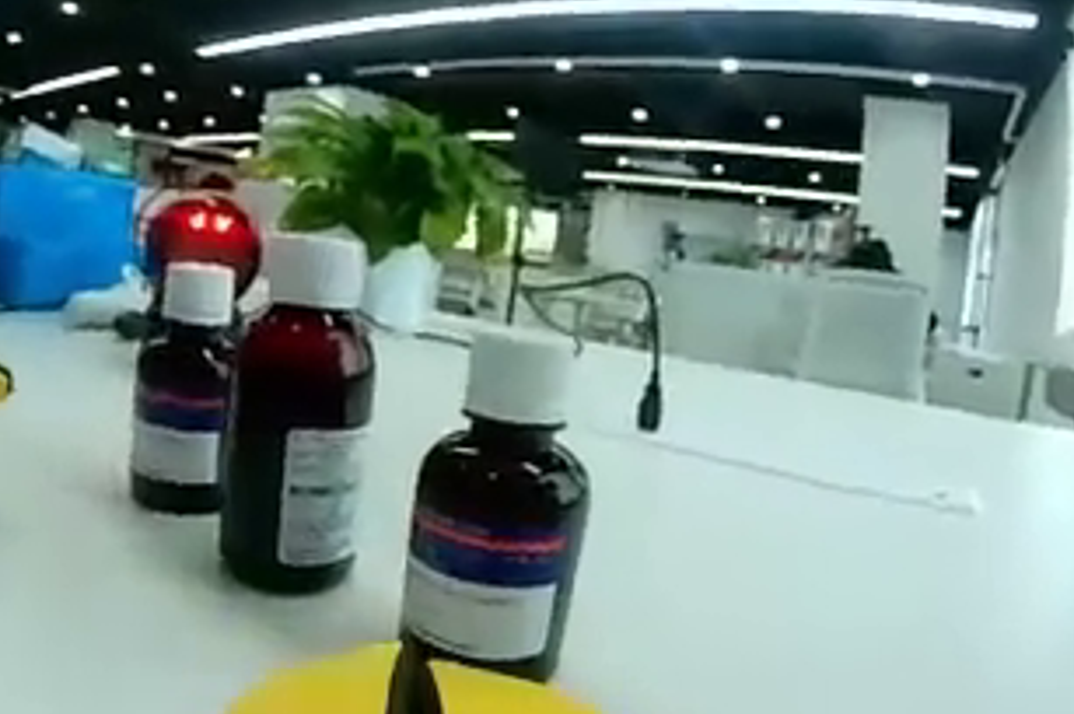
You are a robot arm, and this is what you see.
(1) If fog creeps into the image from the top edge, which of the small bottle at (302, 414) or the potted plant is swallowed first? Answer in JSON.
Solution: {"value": "the potted plant"}
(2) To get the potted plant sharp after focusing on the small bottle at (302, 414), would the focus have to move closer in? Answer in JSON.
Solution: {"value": "no"}
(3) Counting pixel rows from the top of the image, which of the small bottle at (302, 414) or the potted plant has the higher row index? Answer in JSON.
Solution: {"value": "the small bottle"}
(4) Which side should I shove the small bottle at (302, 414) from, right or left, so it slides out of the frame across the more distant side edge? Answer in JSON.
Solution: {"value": "left"}
